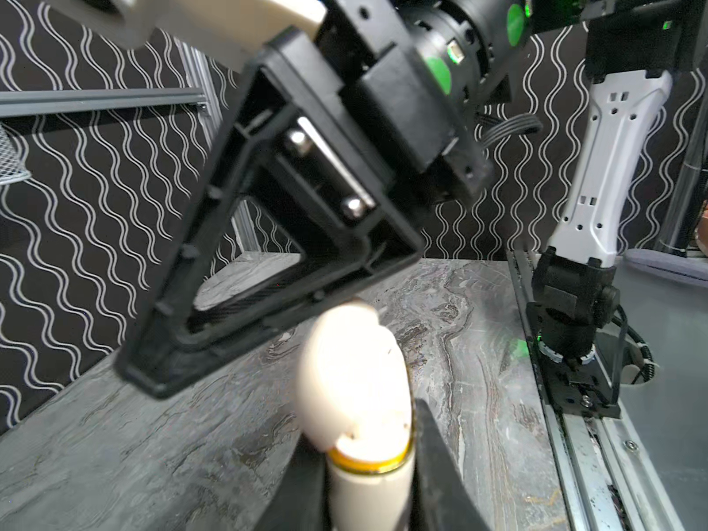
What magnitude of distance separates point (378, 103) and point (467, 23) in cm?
7.5

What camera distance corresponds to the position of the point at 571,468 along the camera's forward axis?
30.3cm

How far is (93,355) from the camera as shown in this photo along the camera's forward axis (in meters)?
0.59

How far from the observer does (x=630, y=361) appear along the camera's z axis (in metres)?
0.39

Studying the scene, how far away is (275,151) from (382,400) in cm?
6.6

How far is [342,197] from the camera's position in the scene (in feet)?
0.28

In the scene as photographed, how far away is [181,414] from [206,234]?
18.15 inches

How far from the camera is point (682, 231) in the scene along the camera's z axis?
0.51 meters

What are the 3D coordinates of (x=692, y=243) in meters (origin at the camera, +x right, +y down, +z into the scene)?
(0.672, -0.041, 0.542)

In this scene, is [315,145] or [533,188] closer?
[315,145]

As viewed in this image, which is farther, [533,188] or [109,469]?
[533,188]

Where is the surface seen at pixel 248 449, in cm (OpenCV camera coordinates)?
(-12.6, 20.8, 38.3)

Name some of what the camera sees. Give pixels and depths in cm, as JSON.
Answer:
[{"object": "cream charging case", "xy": [360, 487], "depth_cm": 6.5}]

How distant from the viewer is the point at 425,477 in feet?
0.22

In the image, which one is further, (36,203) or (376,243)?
(36,203)

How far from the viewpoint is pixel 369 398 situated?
0.07m

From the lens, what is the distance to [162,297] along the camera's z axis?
0.08 metres

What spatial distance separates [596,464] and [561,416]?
5.3 centimetres
